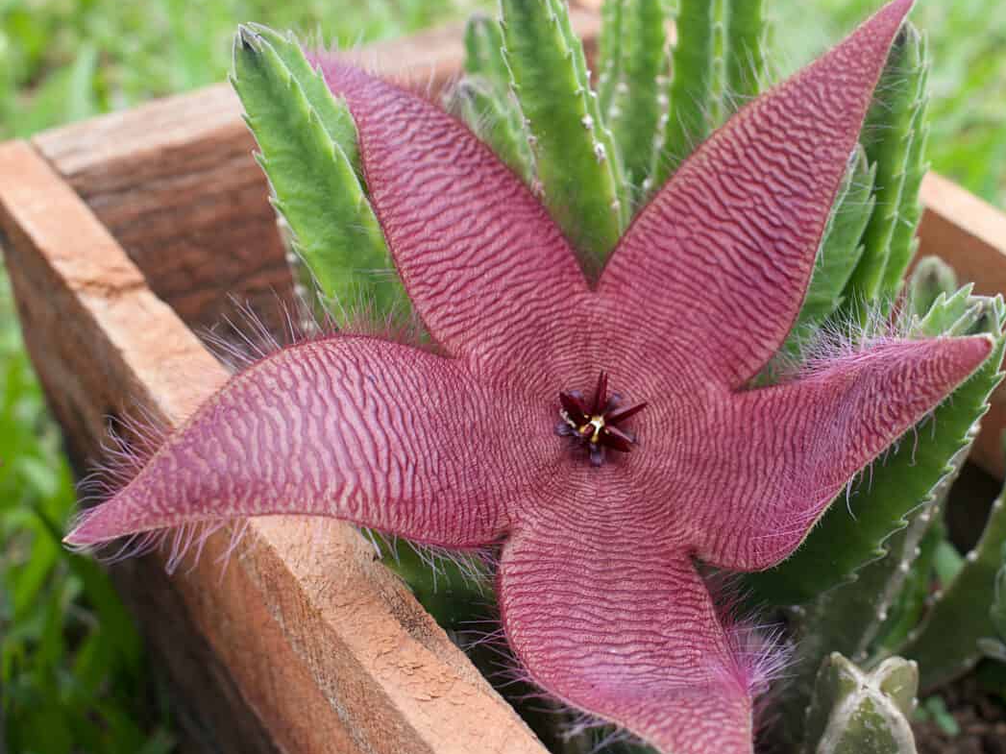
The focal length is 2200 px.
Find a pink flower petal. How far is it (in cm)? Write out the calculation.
Position in the image: (331, 449)
Edge pixels: (71, 531), (512, 432)
Size in pixels = √((512 - 71)² + (531 - 432)²) = 452 px
Physical size ≈ 9.7 cm
Depth = focal length × physical size / size in pixels = 2200 × 9.7 / 452 = 47.2 cm
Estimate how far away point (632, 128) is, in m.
0.658
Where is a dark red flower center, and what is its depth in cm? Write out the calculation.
Position in the image: (597, 421)
Edge pixels: (561, 391), (631, 449)
Size in pixels = √((631 - 561)² + (449 - 391)²) = 91 px
Physical size ≈ 2.2 cm
Depth = focal length × physical size / size in pixels = 2200 × 2.2 / 91 = 53.2 cm
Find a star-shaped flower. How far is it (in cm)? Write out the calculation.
Position in the image: (565, 417)
Edge pixels: (68, 539), (983, 337)
Size in pixels = √((983 - 68)² + (539 - 337)²) = 937 px
Physical size ≈ 21.6 cm
Depth = focal length × physical size / size in pixels = 2200 × 21.6 / 937 = 50.7 cm
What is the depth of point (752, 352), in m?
0.523
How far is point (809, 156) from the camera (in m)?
0.521
